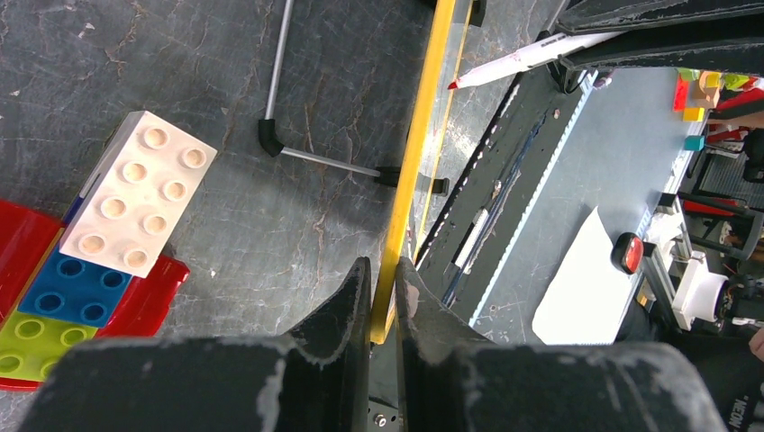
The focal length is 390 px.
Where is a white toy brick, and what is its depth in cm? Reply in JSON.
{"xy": [144, 180], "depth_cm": 15.7}
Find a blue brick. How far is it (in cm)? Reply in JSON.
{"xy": [77, 288], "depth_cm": 16.5}
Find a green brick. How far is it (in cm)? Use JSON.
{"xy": [38, 337], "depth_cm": 16.7}
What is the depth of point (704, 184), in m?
3.631
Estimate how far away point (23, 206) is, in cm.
19.3
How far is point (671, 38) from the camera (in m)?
0.149
